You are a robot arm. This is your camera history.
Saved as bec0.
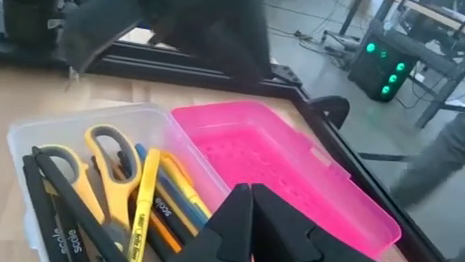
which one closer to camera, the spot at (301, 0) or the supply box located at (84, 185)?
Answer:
supply box located at (84, 185)
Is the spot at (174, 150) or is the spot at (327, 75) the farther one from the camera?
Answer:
spot at (327, 75)
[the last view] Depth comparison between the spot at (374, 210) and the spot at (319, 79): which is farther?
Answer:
spot at (319, 79)
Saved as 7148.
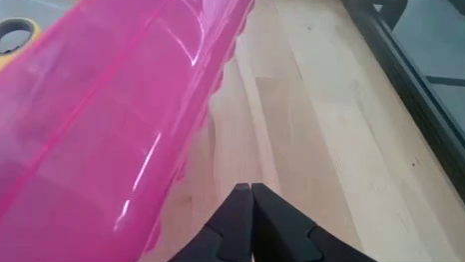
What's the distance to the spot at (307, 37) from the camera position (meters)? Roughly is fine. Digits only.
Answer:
0.4
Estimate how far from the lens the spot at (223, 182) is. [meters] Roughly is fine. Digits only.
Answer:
0.2
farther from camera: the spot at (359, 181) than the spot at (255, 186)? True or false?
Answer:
True
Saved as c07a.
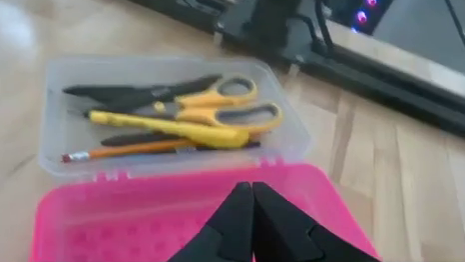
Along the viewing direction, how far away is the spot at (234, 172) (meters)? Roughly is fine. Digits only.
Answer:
0.3
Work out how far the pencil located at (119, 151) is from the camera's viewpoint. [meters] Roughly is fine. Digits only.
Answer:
0.3
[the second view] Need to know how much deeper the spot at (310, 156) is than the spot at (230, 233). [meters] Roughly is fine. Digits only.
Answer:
0.2
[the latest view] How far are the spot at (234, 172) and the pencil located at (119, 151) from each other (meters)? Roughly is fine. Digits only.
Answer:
0.1
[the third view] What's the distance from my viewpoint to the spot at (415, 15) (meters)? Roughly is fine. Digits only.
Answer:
3.3
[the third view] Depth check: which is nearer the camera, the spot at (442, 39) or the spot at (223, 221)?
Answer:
spot at (223, 221)
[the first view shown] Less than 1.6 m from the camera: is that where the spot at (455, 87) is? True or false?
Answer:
False
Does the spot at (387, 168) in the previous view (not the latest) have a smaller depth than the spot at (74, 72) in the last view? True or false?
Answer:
True
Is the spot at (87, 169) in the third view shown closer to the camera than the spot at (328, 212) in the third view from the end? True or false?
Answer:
True
